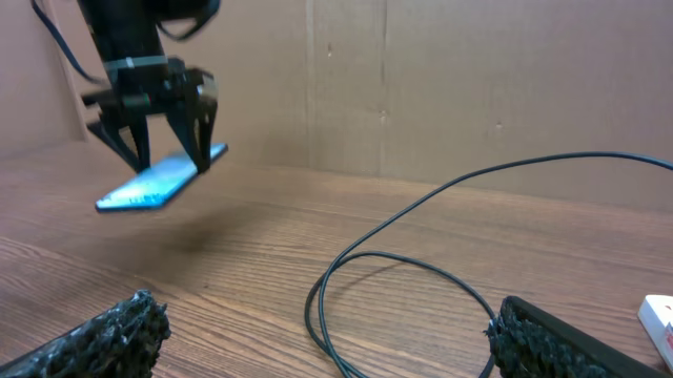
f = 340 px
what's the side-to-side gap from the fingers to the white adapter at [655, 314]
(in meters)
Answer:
0.285 meters to the right
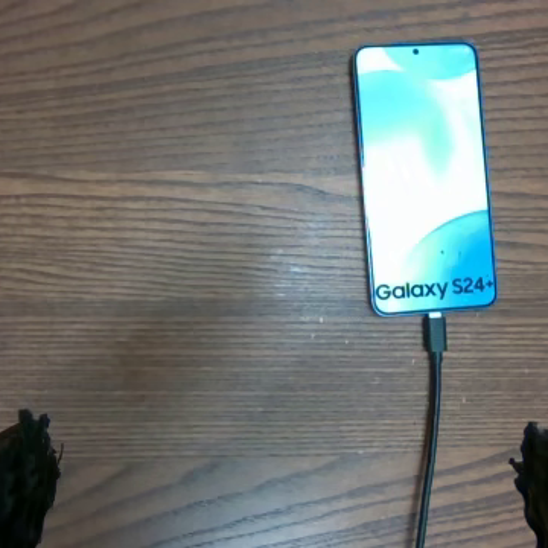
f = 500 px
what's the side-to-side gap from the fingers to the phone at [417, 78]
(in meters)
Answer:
0.074 meters to the right
